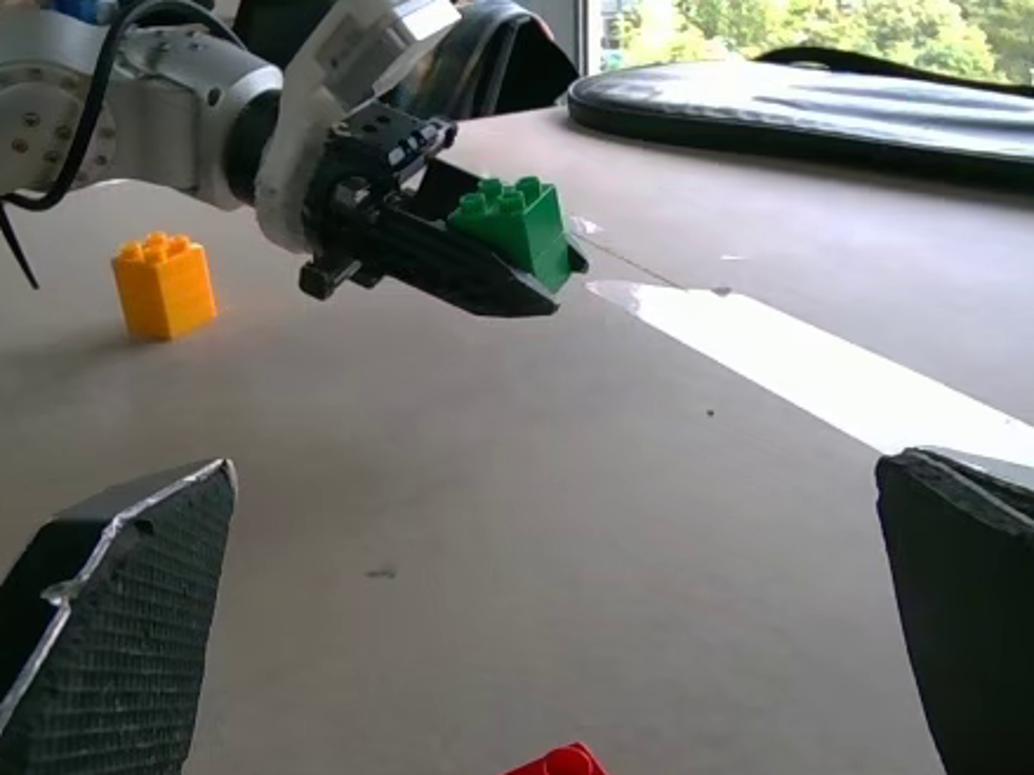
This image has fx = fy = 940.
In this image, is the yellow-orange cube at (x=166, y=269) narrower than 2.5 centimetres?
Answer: no
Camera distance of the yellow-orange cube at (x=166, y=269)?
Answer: approximately 16.7 inches
